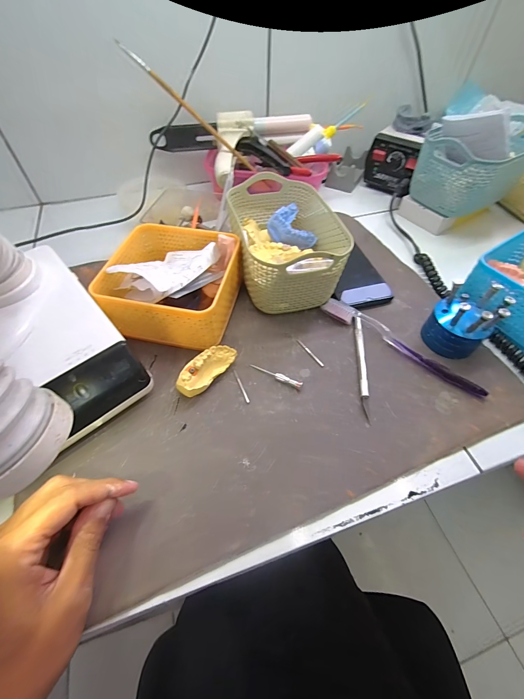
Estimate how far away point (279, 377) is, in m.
0.312
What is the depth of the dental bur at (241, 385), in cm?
31.1
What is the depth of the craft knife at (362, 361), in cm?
32.7
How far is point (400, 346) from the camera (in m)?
0.334
